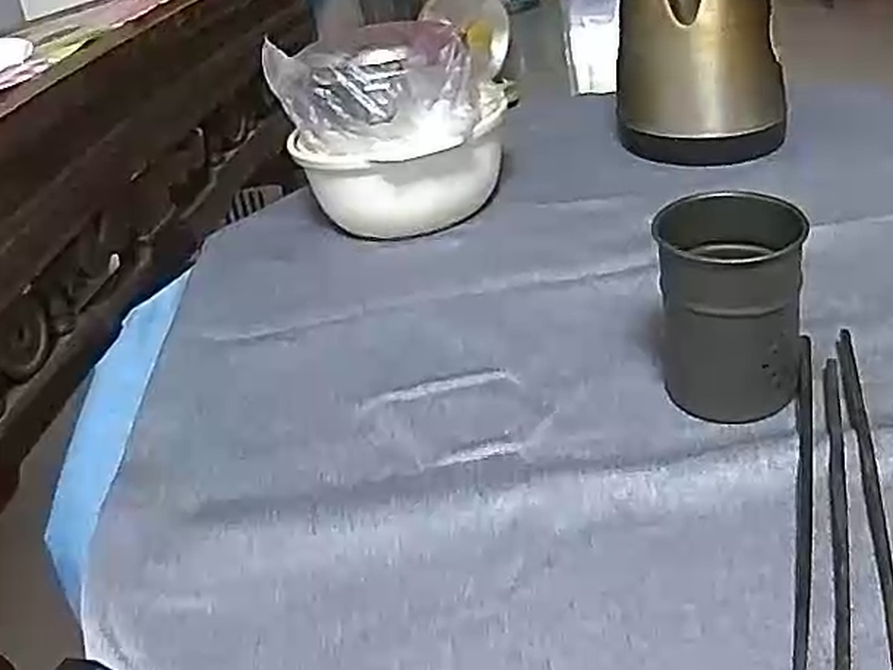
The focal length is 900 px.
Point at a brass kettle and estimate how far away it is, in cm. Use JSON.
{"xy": [701, 94], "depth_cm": 69.7}
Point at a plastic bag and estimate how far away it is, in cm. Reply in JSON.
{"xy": [384, 94], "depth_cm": 62.1}
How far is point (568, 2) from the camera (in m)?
3.813
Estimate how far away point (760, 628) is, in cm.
35.4
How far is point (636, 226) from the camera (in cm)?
65.5
